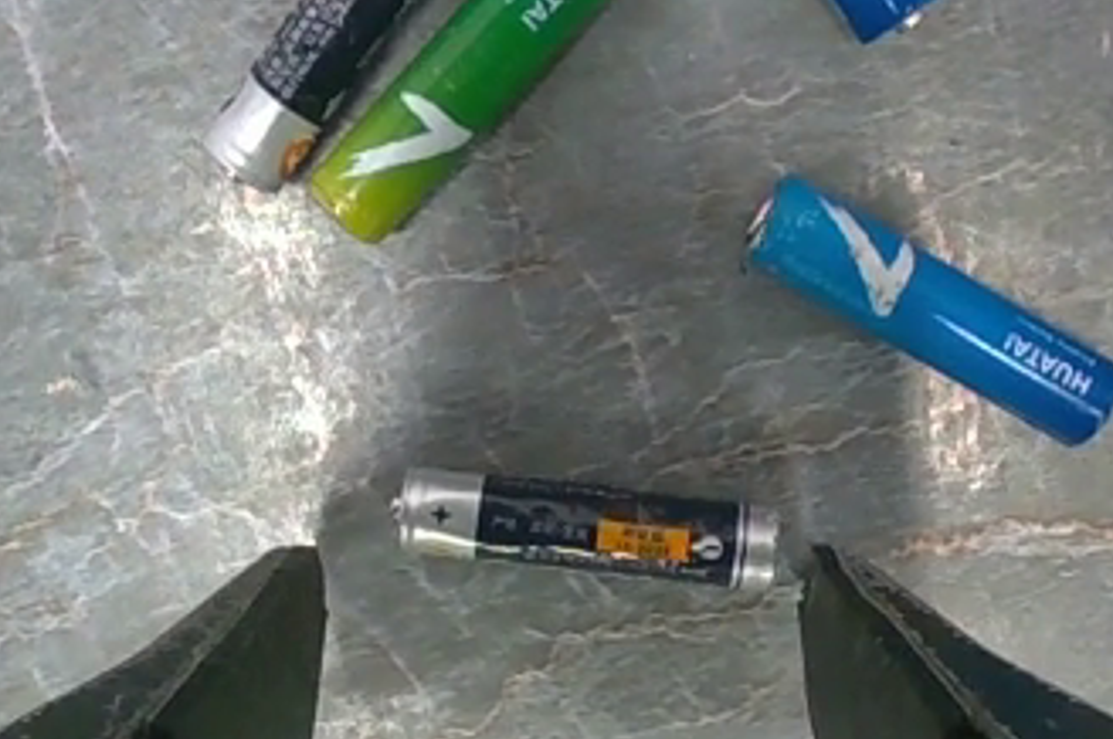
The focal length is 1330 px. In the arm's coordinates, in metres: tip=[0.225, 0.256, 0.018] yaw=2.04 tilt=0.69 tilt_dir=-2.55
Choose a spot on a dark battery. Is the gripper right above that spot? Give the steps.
Dark battery: pixel (585, 530)
Spot straight below the gripper: (558, 586)
Error right in the picture ≈ 0.004 m
Error up in the picture ≈ 0.007 m
Picture right, in the arm's axes = (cos(yaw), sin(yaw)) = (cos(2.04), sin(2.04)) = (-0.452, 0.892)
Picture up, in the arm's axes = (-sin(yaw), cos(yaw)) = (-0.892, -0.452)
Move = error right · picture right + error up · picture up = 0.004 · (-0.452, 0.892) + 0.007 · (-0.892, -0.452) = (-0.008, 0.000) m
Target = tip + move = (0.225, 0.256) + (-0.008, 0.000) = (0.217, 0.256) m
Distance to move = √((-0.008)² + 0.000²) = 0.008 m
Lined up (within 0.02 m)? 0.008 < 0.02, so yes
